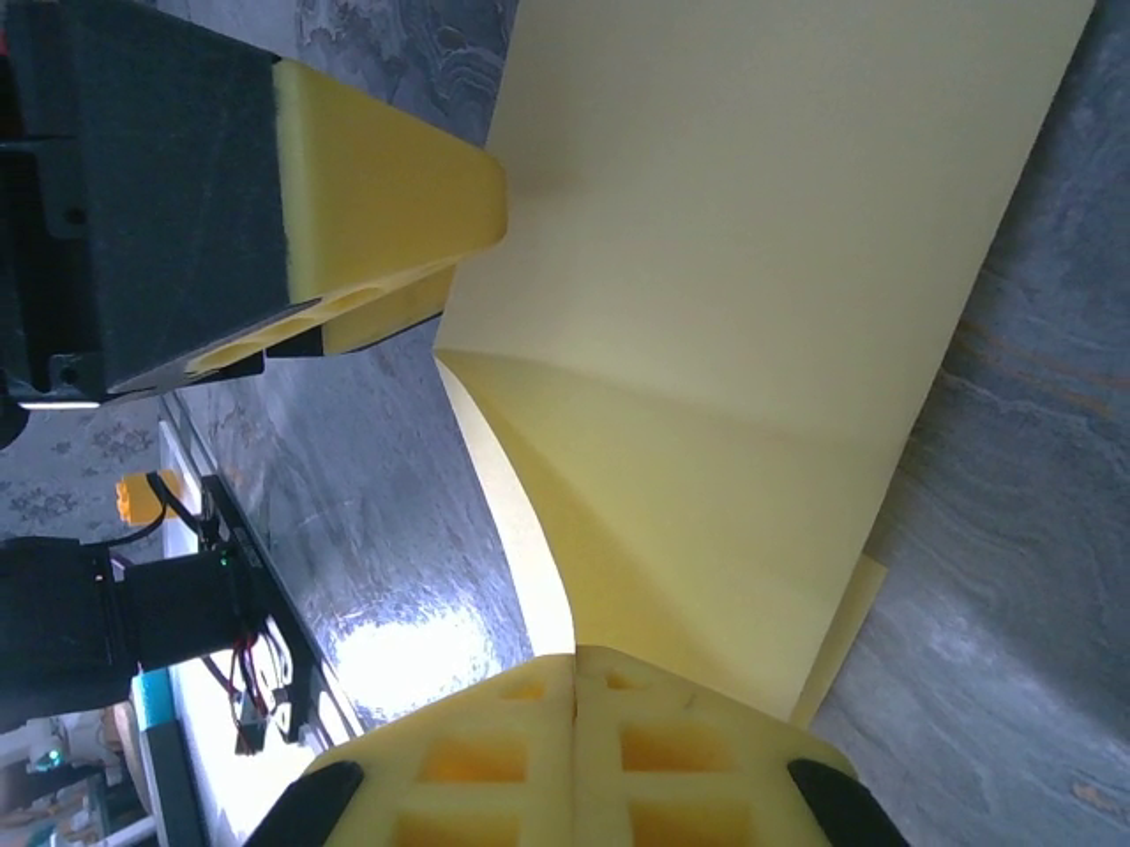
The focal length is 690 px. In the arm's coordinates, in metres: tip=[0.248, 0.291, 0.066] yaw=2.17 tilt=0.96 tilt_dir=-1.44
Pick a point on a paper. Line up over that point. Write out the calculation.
Paper: at (742, 318)
Spot straight below the gripper: (775, 611)
Error right in the image ≈ -0.005 m
Error up in the image ≈ 0.052 m
Image right, in the arm's axes = (cos(yaw), sin(yaw)) = (cos(2.17), sin(2.17)) = (-0.564, 0.826)
Image up, in the arm's axes = (-sin(yaw), cos(yaw)) = (-0.826, -0.564)
Move = error right × image right + error up × image up = -0.005 × (-0.564, 0.826) + 0.052 × (-0.826, -0.564) = (-0.040, -0.033) m
Goal = tip + move = (0.248, 0.291) + (-0.040, -0.033) = (0.208, 0.258) m
Length of the move = √((-0.040)² + (-0.033)²) = 0.052 m
Lined up before moving (within 0.02 m)? 0.052 ≥ 0.02, so no
